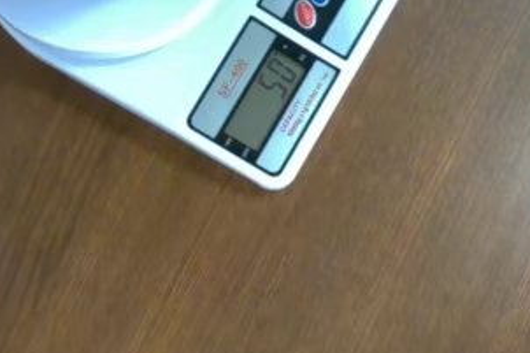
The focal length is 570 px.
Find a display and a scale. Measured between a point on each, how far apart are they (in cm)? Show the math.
Display: at (281, 74), depth ≈ 30.0 cm
Scale: at (222, 39), depth ≈ 29.7 cm
Gap in the image plane ≈ 3.6 cm
Depth gap = 30.0 - 29.7 = 0.3 cm
Total distance = sqrt(gap in the image plane^2 + depth gap^2) = sqrt(3.6^2 + 0.3^2) = 3.6 cm
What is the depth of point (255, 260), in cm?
30.8
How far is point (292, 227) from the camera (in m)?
0.310
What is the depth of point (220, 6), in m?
0.297
